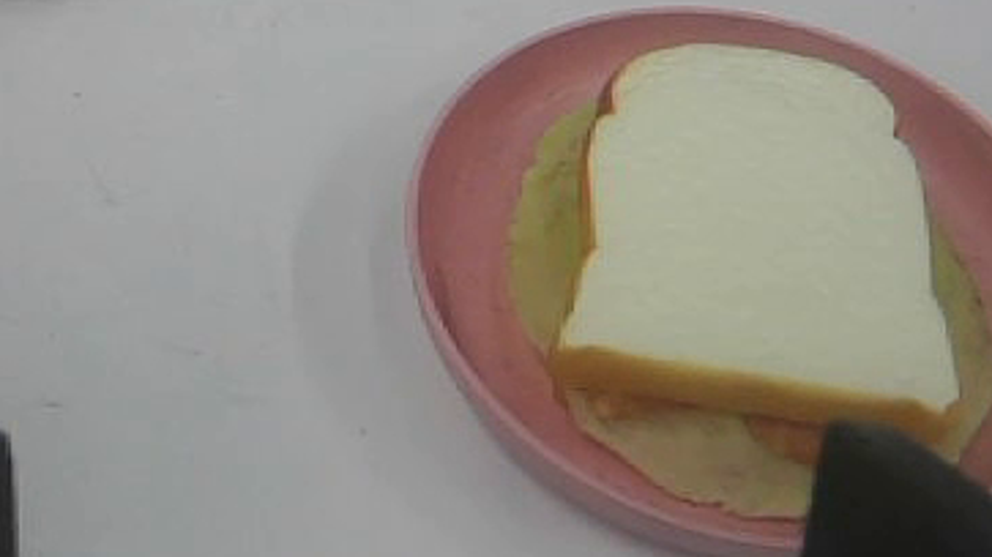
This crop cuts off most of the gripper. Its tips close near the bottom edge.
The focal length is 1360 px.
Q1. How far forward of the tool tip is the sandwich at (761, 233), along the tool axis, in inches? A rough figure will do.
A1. Roughly 10 in.

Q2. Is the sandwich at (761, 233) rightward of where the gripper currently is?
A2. Yep.

